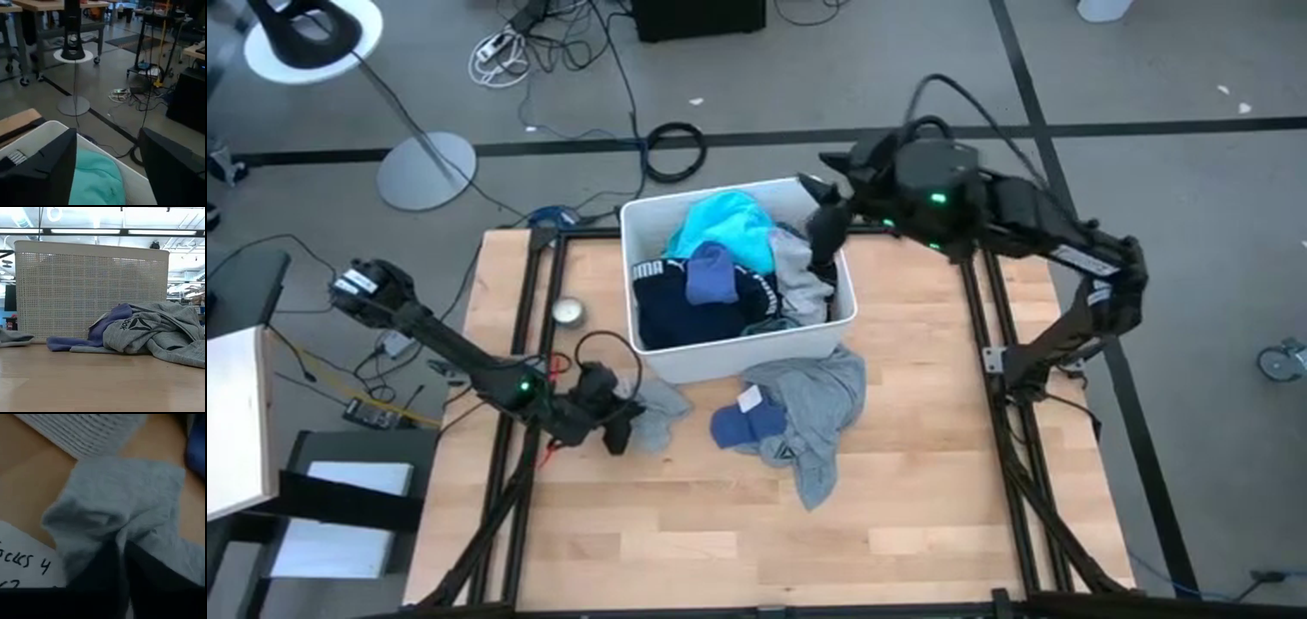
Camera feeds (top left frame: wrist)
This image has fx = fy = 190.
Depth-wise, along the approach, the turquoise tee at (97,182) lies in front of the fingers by 19.0cm.
